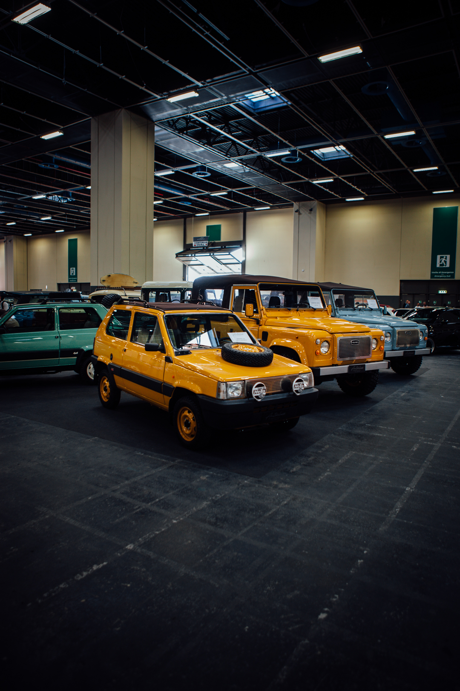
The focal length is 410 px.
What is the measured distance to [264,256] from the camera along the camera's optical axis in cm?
2786

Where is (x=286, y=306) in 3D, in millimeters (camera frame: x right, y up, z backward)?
(1075, 734, -7898)

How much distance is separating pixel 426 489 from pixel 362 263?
2277 cm

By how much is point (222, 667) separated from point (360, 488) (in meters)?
2.30

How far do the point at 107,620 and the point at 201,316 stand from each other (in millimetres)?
3953

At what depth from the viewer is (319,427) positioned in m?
5.82

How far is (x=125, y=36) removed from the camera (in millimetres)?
9719

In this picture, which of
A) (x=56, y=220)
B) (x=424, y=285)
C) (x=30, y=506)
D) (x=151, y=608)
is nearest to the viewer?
(x=151, y=608)

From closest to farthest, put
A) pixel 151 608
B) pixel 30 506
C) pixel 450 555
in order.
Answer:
pixel 151 608
pixel 450 555
pixel 30 506

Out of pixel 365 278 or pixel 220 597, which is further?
pixel 365 278

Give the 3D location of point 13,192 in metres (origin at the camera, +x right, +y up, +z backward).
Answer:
(-13.21, 9.33, -25.33)

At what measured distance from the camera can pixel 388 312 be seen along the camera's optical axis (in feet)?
40.5

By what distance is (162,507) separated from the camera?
345cm

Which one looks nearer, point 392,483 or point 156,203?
point 392,483

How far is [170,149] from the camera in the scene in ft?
57.6

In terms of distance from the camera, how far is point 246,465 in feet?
14.3

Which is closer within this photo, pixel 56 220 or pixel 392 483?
pixel 392 483

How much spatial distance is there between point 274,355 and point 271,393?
105 cm

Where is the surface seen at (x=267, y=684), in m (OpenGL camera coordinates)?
(0.17, -1.52, -1.85)

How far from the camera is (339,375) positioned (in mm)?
7227

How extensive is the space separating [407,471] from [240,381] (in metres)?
1.96

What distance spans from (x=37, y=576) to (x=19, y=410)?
177 inches

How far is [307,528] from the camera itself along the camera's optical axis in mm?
3150
